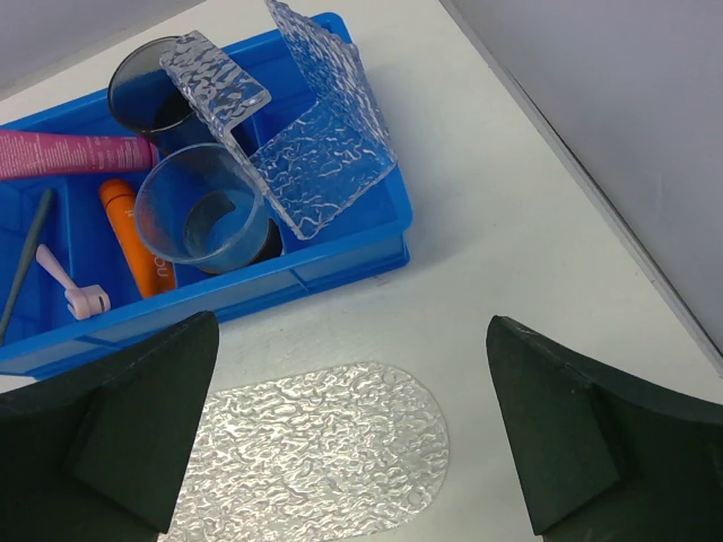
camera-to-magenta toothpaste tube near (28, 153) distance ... 13.3 inches
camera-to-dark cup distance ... 13.4 inches
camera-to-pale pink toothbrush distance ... 11.4 inches
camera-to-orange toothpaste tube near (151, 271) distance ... 14.1 inches
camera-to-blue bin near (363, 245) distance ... 11.2 inches
